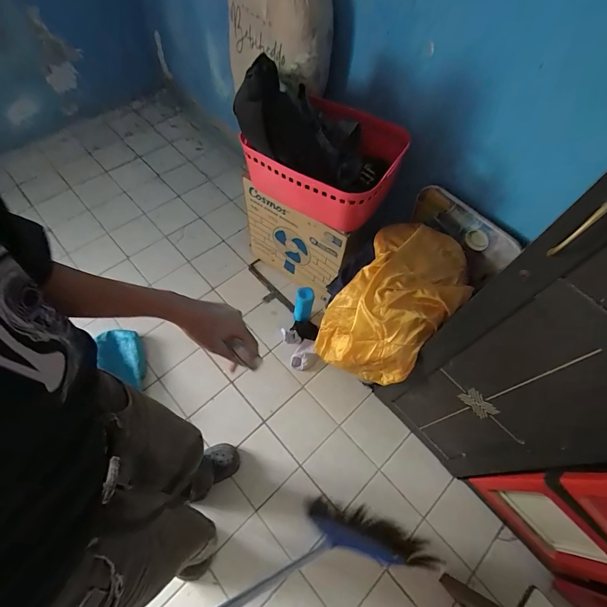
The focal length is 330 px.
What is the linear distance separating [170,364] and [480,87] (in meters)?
1.355

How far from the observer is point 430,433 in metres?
1.135

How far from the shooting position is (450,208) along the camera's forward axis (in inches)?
42.91

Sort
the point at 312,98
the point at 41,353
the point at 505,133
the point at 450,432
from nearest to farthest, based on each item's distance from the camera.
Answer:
the point at 41,353 → the point at 505,133 → the point at 450,432 → the point at 312,98

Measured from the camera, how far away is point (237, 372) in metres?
1.338

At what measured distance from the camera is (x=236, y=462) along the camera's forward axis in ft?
3.683

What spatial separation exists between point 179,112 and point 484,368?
2.180 metres

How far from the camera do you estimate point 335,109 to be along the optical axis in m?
1.173

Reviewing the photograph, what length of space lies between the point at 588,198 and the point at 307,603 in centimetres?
124.1

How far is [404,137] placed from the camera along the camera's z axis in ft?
3.649

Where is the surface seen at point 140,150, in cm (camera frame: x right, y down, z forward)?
(-95.0, -89.2, 193.3)

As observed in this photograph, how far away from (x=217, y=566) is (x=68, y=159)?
6.852 ft

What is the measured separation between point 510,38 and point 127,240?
1681 millimetres

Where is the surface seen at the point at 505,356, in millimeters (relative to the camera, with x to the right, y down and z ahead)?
(441, 116, 724)

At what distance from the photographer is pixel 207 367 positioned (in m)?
1.339

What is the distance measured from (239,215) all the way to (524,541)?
1779mm

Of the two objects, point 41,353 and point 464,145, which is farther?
point 464,145

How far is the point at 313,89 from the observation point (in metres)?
1.175

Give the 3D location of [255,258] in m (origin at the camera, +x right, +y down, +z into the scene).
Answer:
(-0.232, -0.217, 1.591)

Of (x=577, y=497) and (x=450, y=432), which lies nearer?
(x=577, y=497)

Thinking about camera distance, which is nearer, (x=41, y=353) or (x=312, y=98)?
(x=41, y=353)

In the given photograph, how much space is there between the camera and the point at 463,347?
81.2 centimetres

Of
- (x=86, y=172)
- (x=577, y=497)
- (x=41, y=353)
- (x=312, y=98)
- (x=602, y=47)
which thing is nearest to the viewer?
(x=41, y=353)
